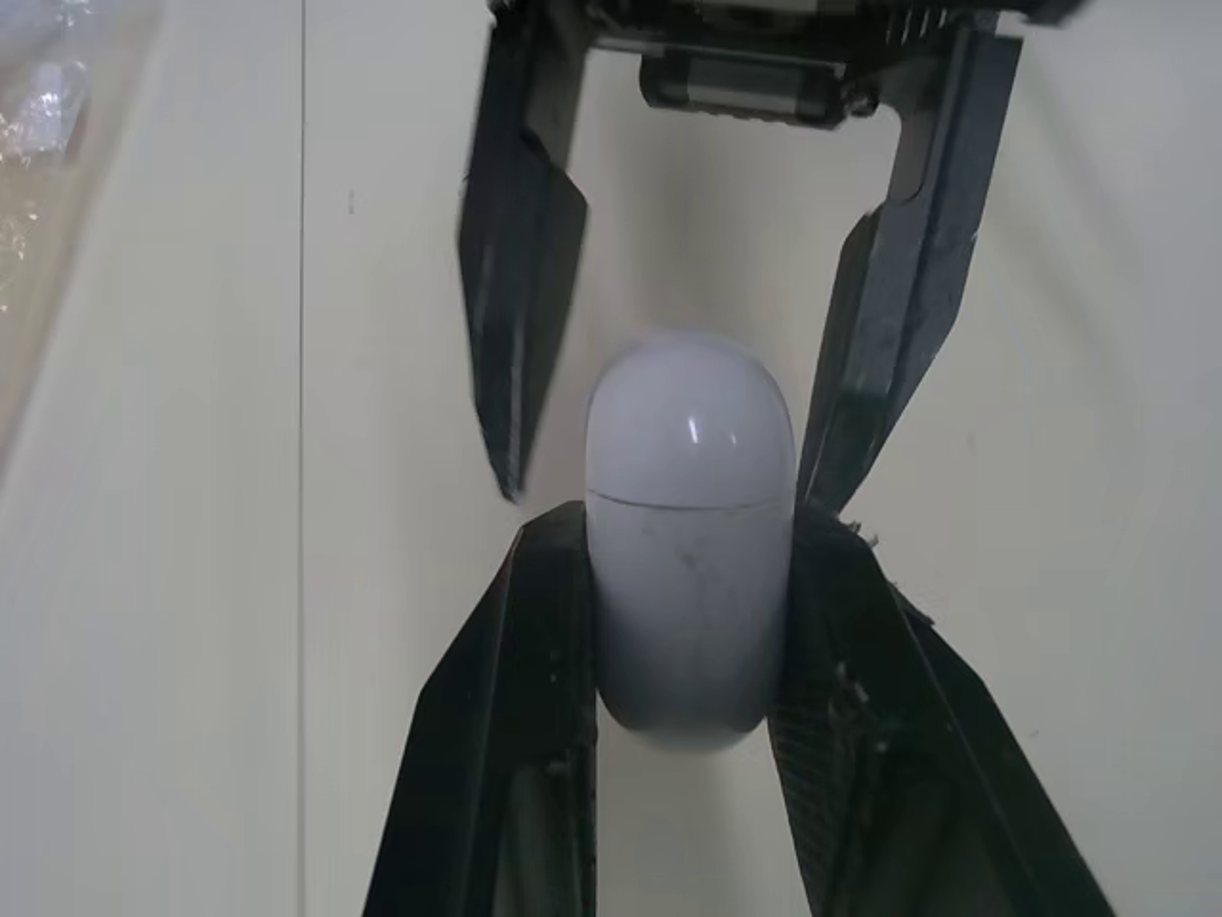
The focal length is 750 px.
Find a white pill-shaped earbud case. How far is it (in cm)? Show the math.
Position in the image: (690, 554)
Edges: (690, 335), (690, 747)
Size in pixels = 747 - 335 = 412 px
True size ≈ 4.1 cm
Distance from the camera = focal length * true size / size in pixels = 750 * 4.1 / 412 = 7.5 cm
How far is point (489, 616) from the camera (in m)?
0.068
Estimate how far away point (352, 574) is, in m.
0.255
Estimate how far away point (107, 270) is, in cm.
34.3
